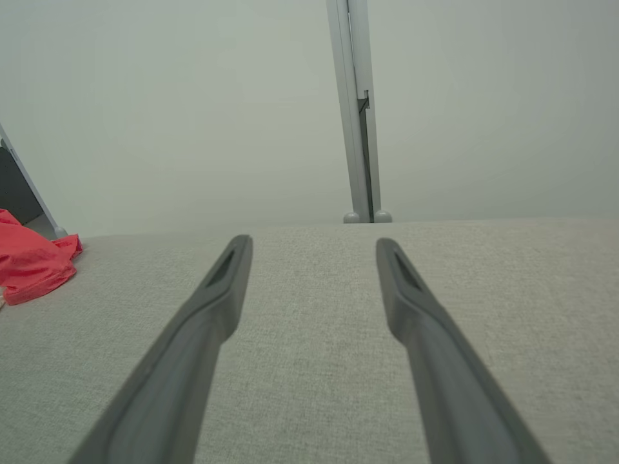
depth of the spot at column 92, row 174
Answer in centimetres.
87.4 centimetres
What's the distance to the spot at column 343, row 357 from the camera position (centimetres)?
22.9 centimetres
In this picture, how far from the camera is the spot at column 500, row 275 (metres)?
0.279 metres
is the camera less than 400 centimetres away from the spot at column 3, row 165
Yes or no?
yes
